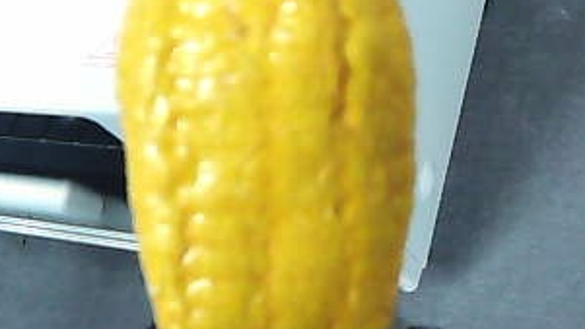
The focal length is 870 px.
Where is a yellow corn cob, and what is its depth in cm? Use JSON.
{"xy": [269, 156], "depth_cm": 9.9}
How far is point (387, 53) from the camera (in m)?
0.101
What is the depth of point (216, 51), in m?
0.096
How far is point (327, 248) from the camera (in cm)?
10.3
